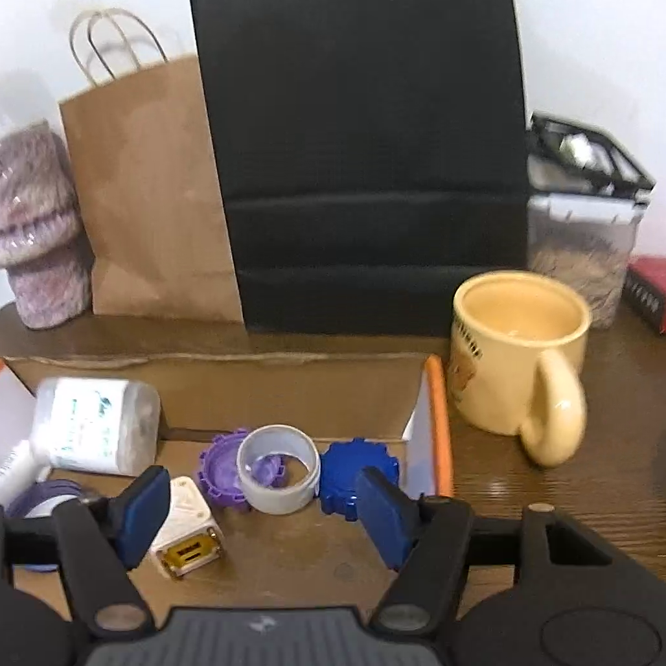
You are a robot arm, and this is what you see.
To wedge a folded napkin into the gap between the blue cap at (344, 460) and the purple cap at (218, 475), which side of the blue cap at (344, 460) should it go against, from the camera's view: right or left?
left
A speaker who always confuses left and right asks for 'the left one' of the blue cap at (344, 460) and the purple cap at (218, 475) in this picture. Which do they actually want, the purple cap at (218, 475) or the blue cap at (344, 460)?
the blue cap
